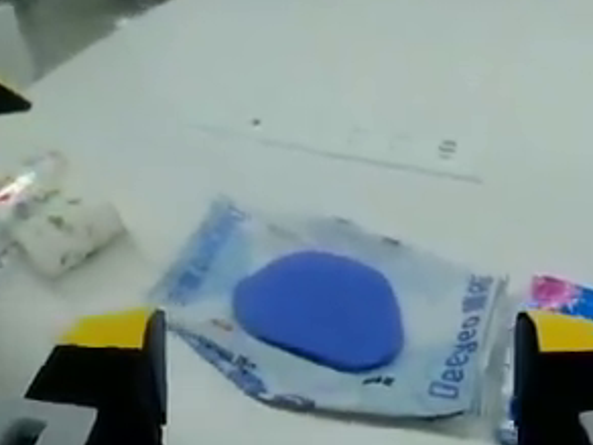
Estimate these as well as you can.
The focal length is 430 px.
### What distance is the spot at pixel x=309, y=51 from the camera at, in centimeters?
55.1

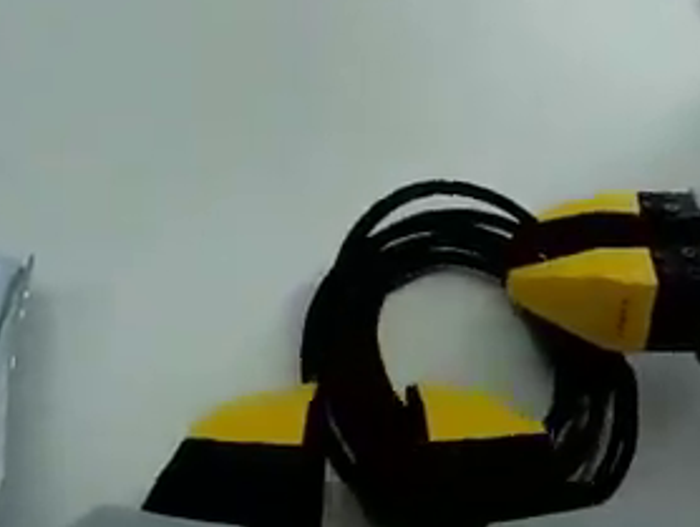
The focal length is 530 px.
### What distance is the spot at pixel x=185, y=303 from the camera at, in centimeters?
13.6

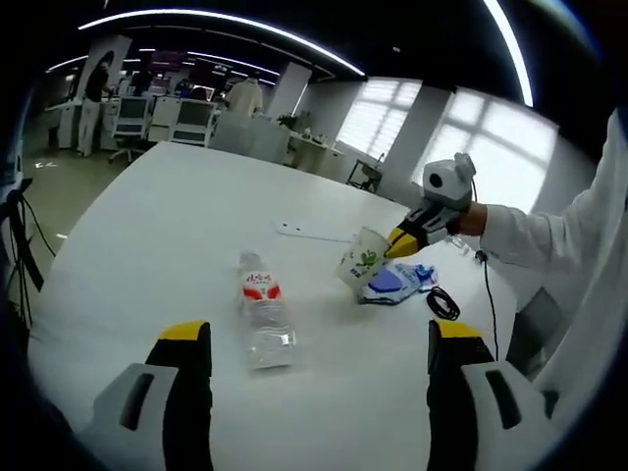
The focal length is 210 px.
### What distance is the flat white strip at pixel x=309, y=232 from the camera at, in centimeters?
52.7

